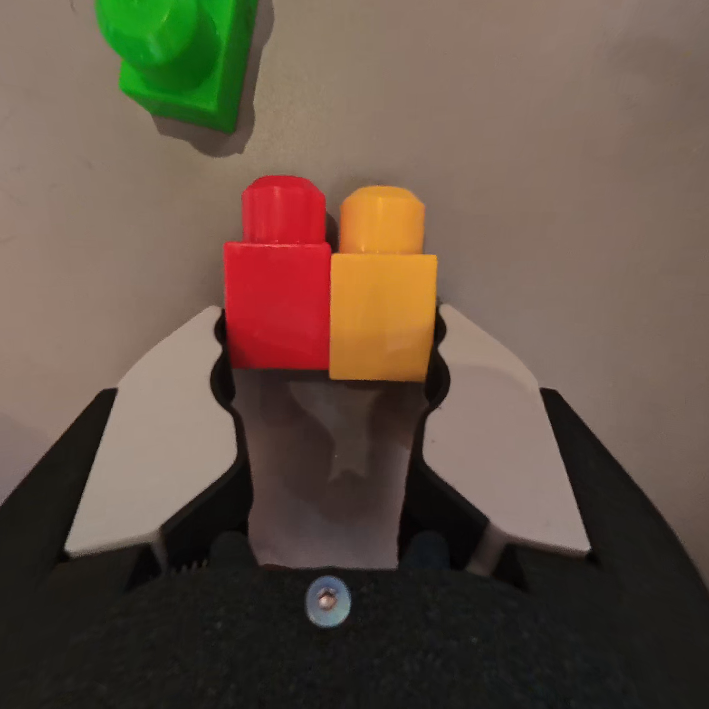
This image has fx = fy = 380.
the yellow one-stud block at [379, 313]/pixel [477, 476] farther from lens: The yellow one-stud block at [379, 313]
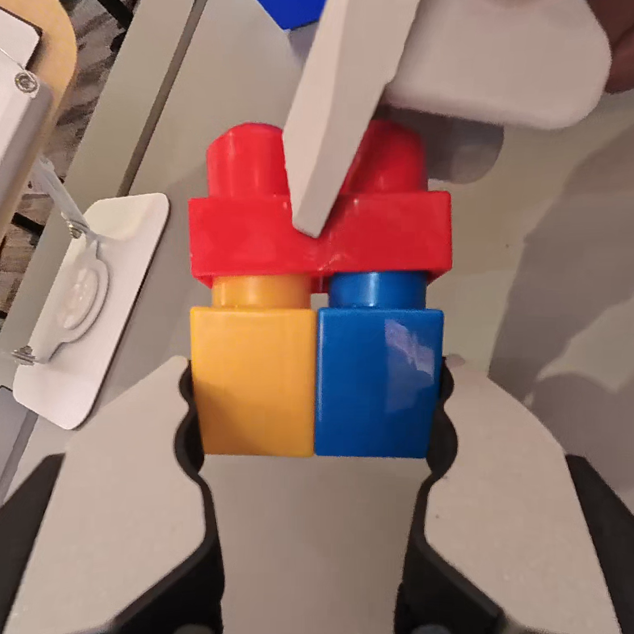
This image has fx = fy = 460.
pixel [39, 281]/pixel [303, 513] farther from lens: Pixel [39, 281]
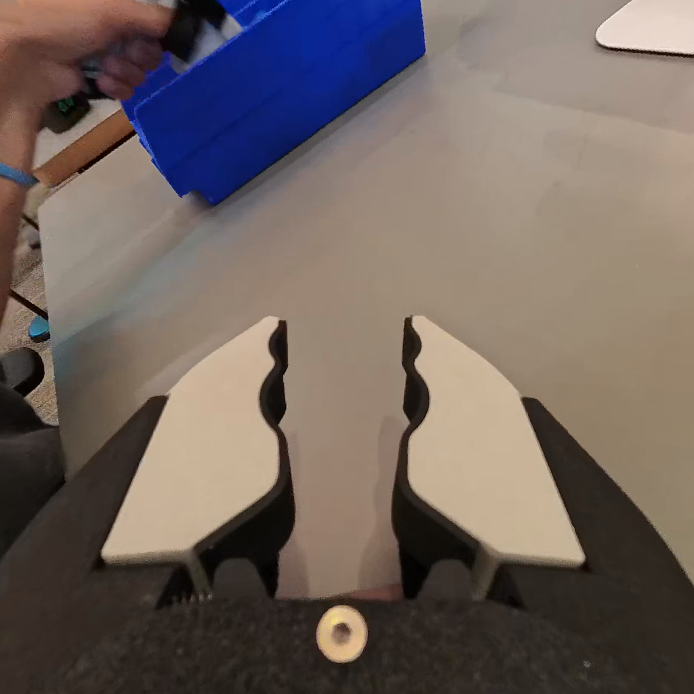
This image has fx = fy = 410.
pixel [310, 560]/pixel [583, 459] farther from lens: Pixel [310, 560]
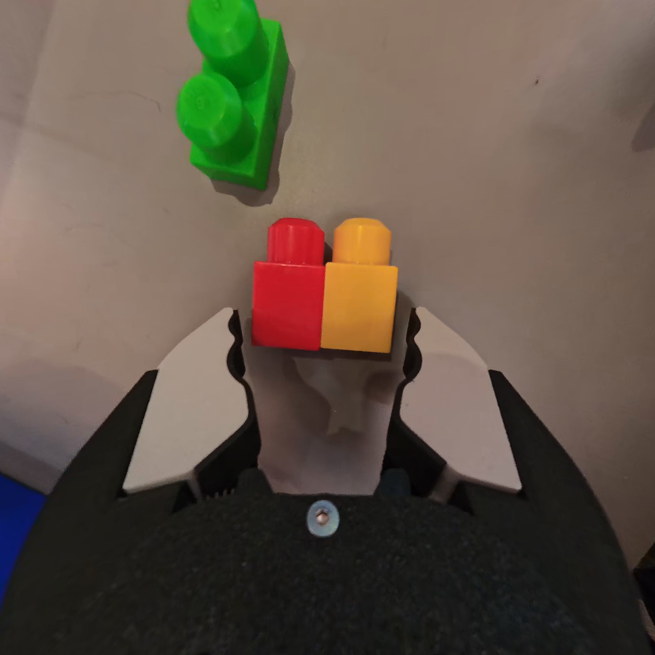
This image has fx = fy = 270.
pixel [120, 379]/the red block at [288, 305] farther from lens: Pixel [120, 379]
